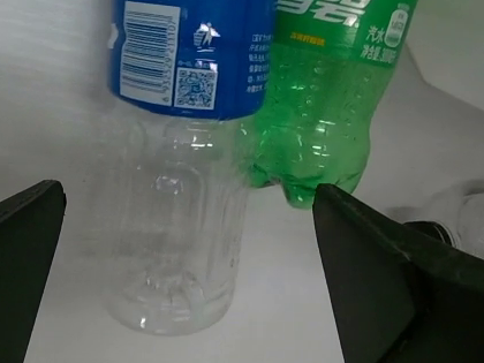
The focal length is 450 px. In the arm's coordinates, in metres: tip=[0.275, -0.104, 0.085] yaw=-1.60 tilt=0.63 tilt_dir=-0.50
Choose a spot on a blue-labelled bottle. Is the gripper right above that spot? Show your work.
Blue-labelled bottle: at (188, 33)
Going straight down, the gripper lands at: (140, 126)
Offset right in the image ≈ 0.005 m
Offset up in the image ≈ 0.050 m
Image right, in the arm's axes = (cos(yaw), sin(yaw)) = (cos(-1.60), sin(-1.60)) = (-0.029, -1.000)
Image up, in the arm's axes = (-sin(yaw), cos(yaw)) = (1.000, -0.029)
Move = offset right × image right + offset up × image up = 0.005 × (-0.029, -1.000) + 0.050 × (1.000, -0.029) = (0.050, -0.006) m
Goal = tip + move = (0.275, -0.104) + (0.050, -0.006) = (0.325, -0.110) m
Distance to move = √(0.050² + (-0.006)²) = 0.050 m
Lined up (within 0.02 m)? 0.050 ≥ 0.02, so no
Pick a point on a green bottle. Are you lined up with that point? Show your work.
Green bottle: at (338, 33)
Going straight down, the gripper lands at: (140, 126)
Offset right in the image ≈ 0.064 m
Offset up in the image ≈ 0.048 m
Image right, in the arm's axes = (cos(yaw), sin(yaw)) = (cos(-1.60), sin(-1.60)) = (-0.029, -1.000)
Image up, in the arm's axes = (-sin(yaw), cos(yaw)) = (1.000, -0.029)
Move = offset right × image right + offset up × image up = 0.064 × (-0.029, -1.000) + 0.048 × (1.000, -0.029) = (0.046, -0.065) m
Goal = tip + move = (0.275, -0.104) + (0.046, -0.065) = (0.321, -0.169) m
Distance to move = √(0.046² + (-0.065)²) = 0.080 m
Lined up (within 0.02 m)? 0.080 ≥ 0.02, so no
